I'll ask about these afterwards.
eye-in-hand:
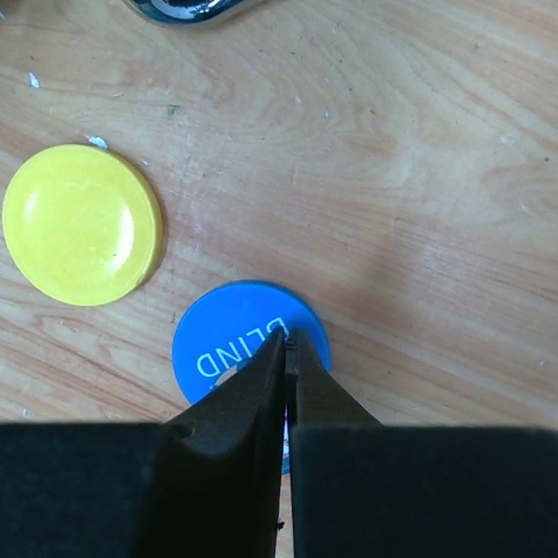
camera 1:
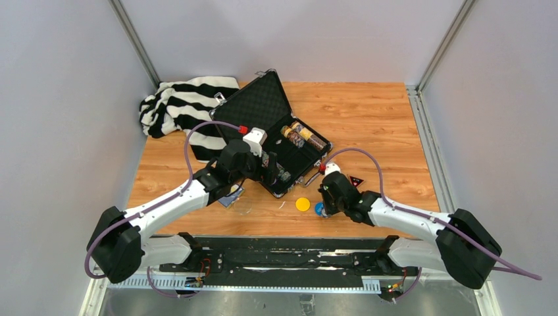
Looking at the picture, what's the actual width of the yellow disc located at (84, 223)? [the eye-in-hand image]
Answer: Approximately 5.1 centimetres
